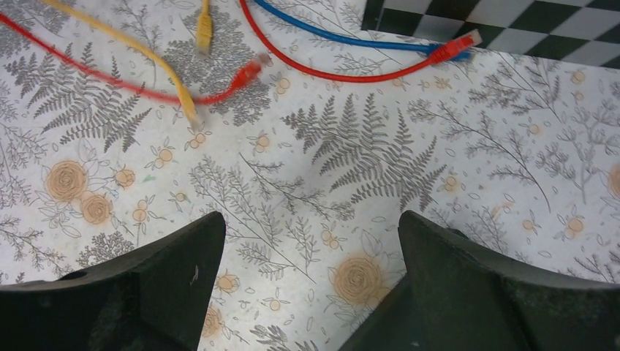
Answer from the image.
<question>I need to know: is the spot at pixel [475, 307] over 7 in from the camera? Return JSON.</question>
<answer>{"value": false}</answer>
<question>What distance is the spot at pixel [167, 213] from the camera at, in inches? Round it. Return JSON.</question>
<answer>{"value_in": 12}</answer>
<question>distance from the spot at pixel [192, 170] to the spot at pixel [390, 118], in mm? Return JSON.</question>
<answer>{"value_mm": 193}</answer>
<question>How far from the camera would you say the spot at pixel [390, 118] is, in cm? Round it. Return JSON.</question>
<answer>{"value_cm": 30}</answer>
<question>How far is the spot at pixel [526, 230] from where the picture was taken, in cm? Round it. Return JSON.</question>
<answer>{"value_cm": 28}</answer>
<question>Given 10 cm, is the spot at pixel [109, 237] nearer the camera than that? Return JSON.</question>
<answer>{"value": false}</answer>
